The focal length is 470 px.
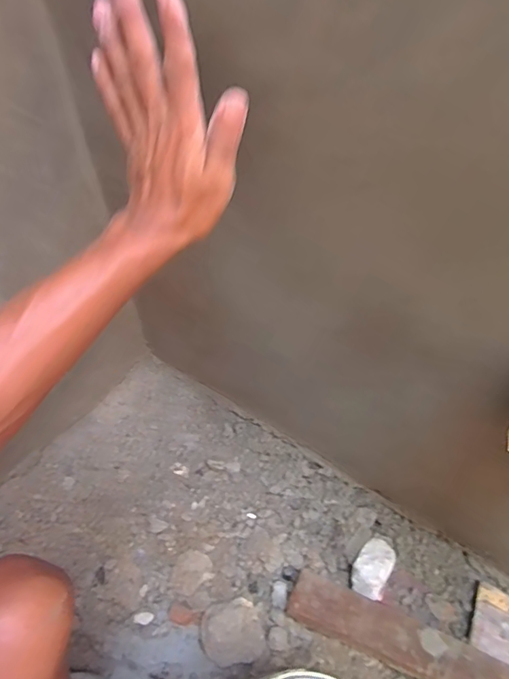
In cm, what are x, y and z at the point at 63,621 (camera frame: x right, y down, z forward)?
(-14.7, 21.8, 36.4)

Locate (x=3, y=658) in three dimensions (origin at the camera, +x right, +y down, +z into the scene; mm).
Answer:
(-178, 226, 334)

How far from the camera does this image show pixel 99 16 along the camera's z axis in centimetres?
32.5

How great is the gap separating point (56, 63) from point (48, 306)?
0.785ft

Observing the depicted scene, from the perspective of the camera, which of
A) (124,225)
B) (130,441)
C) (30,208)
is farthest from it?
(130,441)

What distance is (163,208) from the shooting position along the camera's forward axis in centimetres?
34.5

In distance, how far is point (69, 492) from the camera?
746mm

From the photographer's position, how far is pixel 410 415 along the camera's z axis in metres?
0.54

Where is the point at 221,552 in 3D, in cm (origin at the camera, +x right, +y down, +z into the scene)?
(-4.8, 31.8, 70.1)

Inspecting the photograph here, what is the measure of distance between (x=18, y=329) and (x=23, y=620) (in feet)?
0.71

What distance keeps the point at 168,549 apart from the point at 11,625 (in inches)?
14.69

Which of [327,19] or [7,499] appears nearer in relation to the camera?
[327,19]

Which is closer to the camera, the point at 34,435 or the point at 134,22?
the point at 134,22

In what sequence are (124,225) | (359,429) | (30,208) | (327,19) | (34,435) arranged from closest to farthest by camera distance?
(327,19) < (124,225) < (30,208) < (359,429) < (34,435)

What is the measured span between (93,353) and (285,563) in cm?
42.5

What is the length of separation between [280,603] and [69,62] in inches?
27.49

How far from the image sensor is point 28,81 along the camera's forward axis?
0.41m

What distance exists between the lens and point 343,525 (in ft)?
2.33

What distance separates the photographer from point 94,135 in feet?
1.59

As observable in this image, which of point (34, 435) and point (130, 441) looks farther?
point (130, 441)

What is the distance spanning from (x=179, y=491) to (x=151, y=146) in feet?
1.83

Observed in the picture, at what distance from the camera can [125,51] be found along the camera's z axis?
0.32 m

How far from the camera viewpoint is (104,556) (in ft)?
2.24
